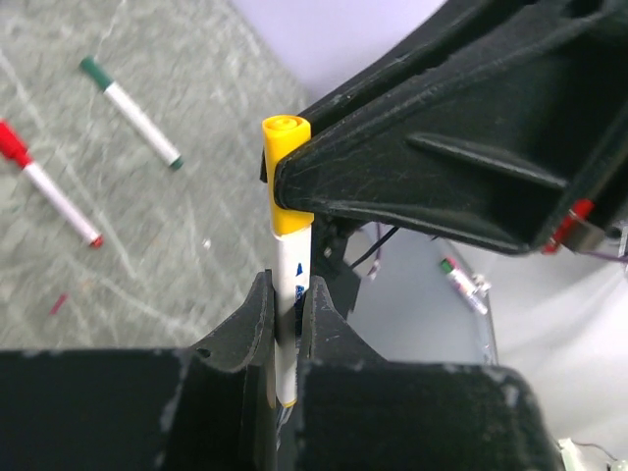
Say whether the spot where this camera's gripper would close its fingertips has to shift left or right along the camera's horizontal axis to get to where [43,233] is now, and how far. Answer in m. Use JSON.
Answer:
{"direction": "left", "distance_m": 0.179}

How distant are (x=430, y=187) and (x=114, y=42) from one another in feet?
1.34

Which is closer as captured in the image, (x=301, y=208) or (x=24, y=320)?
(x=301, y=208)

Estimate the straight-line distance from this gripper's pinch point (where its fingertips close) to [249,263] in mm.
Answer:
252

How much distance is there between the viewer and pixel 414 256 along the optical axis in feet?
2.35

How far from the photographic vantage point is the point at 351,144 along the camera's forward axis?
3.64 inches

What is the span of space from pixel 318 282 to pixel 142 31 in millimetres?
430

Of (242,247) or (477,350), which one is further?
(477,350)

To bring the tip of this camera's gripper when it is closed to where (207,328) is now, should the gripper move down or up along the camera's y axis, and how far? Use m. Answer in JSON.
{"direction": "down", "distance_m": 0.059}

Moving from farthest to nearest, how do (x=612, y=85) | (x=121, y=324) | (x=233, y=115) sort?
1. (x=233, y=115)
2. (x=121, y=324)
3. (x=612, y=85)

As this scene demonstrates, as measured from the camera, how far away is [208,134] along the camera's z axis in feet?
1.43

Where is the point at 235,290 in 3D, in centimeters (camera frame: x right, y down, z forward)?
(-7.4, 5.0, 36.4)

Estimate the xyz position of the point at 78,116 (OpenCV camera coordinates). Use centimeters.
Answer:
(-19.7, -10.2, 32.0)

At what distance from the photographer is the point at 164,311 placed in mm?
302

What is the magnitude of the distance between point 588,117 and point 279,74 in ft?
1.98

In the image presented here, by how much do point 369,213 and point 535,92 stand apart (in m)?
0.05

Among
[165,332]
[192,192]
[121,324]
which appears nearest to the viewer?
[121,324]

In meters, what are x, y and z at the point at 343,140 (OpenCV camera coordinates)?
(0.007, -0.023, 0.092)

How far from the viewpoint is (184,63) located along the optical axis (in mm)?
458

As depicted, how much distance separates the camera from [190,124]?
1.377ft

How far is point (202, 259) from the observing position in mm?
353

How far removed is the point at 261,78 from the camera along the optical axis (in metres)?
0.58

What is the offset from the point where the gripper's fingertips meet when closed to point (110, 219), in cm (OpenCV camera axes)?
(-15.4, -3.2, 15.3)

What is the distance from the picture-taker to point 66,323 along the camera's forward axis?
0.25m

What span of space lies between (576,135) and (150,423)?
0.12m

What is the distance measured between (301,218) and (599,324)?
4.038 ft

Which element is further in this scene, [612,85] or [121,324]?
[121,324]
